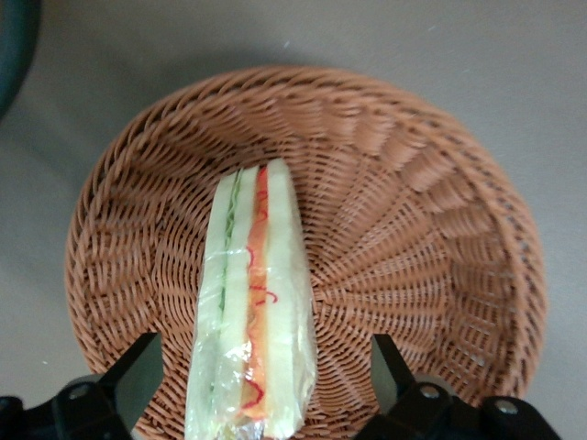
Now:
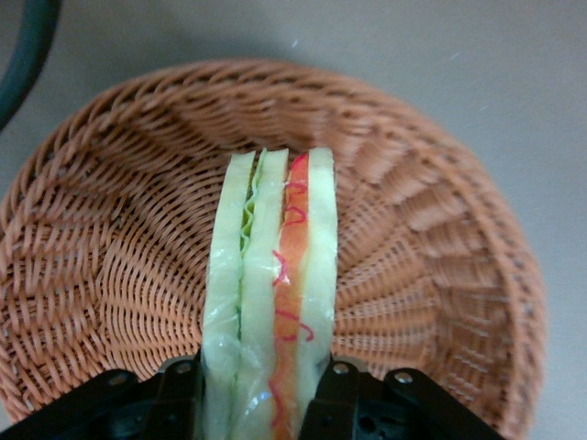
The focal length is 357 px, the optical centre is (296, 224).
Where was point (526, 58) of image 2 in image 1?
[498, 18]
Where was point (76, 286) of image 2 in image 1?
[136, 282]
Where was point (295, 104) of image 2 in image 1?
[293, 99]
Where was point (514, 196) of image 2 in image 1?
[507, 147]
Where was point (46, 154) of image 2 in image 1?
[99, 174]
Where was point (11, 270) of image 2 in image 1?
[86, 274]
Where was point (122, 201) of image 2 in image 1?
[162, 205]
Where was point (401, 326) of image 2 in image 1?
[418, 279]
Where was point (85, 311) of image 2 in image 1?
[147, 302]
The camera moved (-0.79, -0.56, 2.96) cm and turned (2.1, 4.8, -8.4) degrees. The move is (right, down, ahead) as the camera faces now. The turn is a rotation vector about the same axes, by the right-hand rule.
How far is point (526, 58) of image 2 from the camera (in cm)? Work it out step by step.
Same point in image 1: (498, 18)
Lens distortion: small
Corrected for the turn = (498, 18) rotated by (-2.1, -4.8, 8.4) degrees = (482, 71)
Parallax in x = 482 - 526 = -44 px
Pixels from centre = 482 - 296 = 186 px
Depth = (focal length · move right - pixels from centre · move ahead) / parallax = (357 · (-0.79) - 186 · 2.96) / (-44) = (-282.03 - 550.56) / (-44) = -832.59 / (-44) = 18.9 cm
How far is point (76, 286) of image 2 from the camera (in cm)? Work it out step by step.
Same point in image 1: (136, 282)
Lens distortion: small
Corrected for the turn = (136, 282) rotated by (-2.1, -4.8, 8.4) degrees = (89, 271)
Parallax in y = 271 - 286 = -15 px
Pixels from centre = 271 - 224 = 47 px
Depth = (focal length · move down - pixels from centre · move ahead) / parallax = (357 · (-0.56) - 47 · 2.96) / (-15) = (-199.92 - 139.12) / (-15) = -339.04 / (-15) = 22.6 cm
